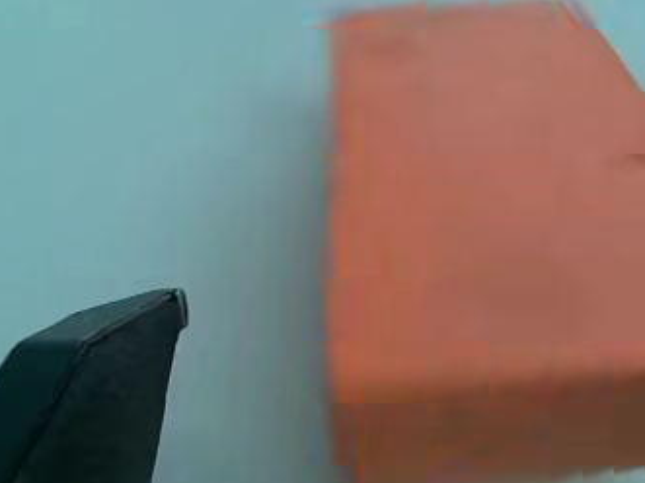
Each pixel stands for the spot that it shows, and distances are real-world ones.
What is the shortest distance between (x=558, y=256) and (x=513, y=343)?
1.2 centimetres

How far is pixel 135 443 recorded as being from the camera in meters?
0.086

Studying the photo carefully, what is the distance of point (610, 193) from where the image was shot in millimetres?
90

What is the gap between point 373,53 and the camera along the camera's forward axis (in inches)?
4.91

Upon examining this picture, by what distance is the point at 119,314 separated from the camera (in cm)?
8.8

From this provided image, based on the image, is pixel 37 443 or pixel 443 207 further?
pixel 443 207

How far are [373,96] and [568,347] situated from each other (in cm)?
5.5

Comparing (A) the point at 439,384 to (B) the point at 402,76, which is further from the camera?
(B) the point at 402,76

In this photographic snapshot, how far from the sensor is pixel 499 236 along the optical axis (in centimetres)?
8.4

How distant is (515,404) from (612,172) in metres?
0.036

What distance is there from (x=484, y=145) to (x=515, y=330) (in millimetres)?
35

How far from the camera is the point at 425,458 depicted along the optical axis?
3.20 inches

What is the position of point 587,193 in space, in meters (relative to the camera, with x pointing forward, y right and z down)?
(0.090, 0.032, -0.006)

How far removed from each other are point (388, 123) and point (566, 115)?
0.026 m

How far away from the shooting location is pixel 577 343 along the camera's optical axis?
0.073m

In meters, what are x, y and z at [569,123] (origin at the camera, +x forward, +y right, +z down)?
(0.106, 0.035, -0.017)

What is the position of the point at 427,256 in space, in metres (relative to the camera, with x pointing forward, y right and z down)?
(0.084, 0.012, 0.002)

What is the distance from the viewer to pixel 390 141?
0.344 ft

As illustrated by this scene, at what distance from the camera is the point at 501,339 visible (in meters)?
0.076
